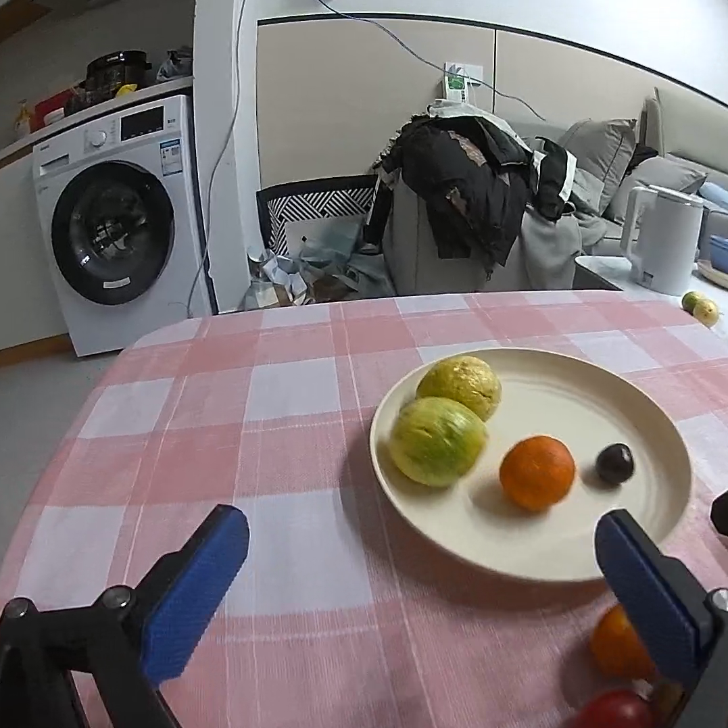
Prompt: Please work out how wide the green-yellow round fruit at column 437, row 439 is.
Response: 4.6 cm

Prompt: Does the orange at column 539, row 466 fit in 7 cm of space side to side?
Response: yes

Prompt: Who is nearer to the camera, the pink checked cloth at column 358, row 662 or the orange at column 539, row 466?
Response: the pink checked cloth

